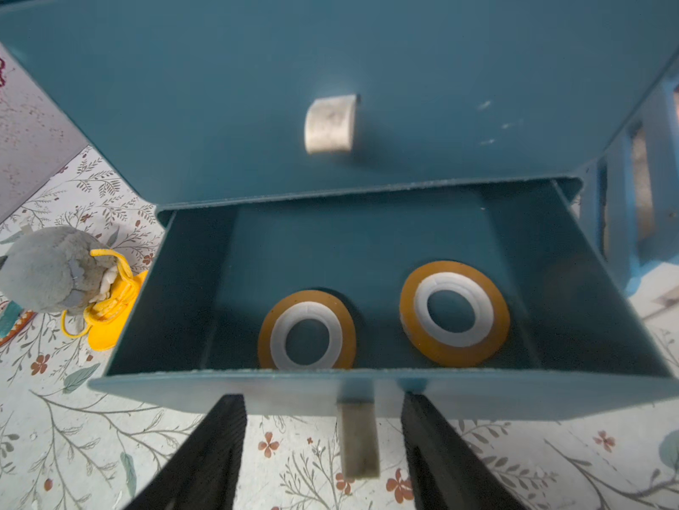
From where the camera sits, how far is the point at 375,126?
97 mm

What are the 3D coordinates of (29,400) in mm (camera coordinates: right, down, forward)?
(-275, 121, 238)

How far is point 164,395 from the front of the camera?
0.111 metres

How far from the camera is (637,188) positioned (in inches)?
8.90

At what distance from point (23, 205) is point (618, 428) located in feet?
2.271

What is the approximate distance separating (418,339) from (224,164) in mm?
120

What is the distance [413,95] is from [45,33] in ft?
0.348

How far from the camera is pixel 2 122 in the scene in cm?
41.7

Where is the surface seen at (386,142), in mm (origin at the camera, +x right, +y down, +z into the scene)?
(16, -37, 101)

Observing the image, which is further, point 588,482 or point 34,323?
point 34,323

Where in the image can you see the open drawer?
(192,282)

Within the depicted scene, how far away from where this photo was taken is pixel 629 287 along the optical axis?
192 mm

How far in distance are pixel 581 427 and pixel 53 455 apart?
390mm

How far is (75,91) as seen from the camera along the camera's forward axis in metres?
0.085

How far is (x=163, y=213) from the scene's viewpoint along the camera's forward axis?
141 mm

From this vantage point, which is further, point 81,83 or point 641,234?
point 641,234

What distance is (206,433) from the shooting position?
0.240 feet
